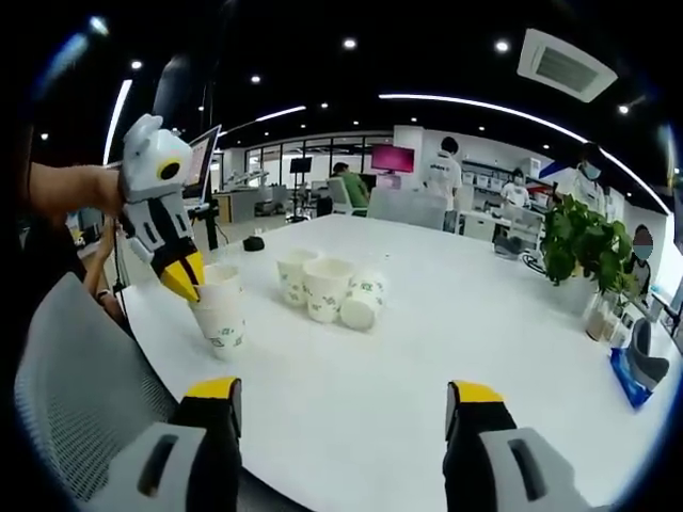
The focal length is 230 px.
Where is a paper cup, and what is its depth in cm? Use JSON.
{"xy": [333, 287], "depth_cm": 31.6}
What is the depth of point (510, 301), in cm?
42.8
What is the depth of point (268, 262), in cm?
57.6
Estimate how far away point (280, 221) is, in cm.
479.3
